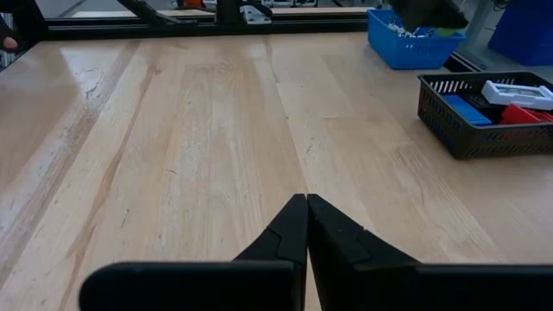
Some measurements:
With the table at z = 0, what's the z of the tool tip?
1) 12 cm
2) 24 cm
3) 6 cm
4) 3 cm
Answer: 1
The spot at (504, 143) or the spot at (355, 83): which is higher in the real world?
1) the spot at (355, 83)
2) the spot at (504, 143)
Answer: 2
